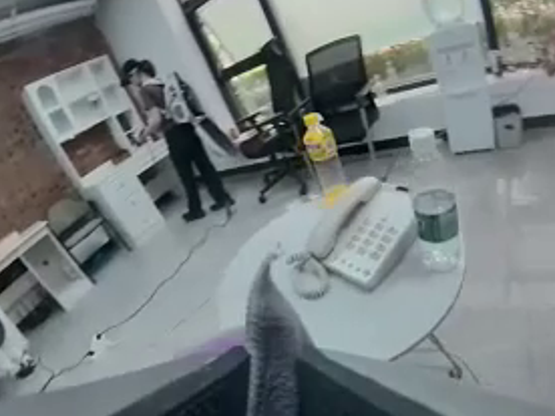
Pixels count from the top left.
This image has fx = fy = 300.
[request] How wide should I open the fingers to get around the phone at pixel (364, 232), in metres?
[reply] 0.162 m.
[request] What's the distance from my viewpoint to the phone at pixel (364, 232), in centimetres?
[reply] 54.8 cm.
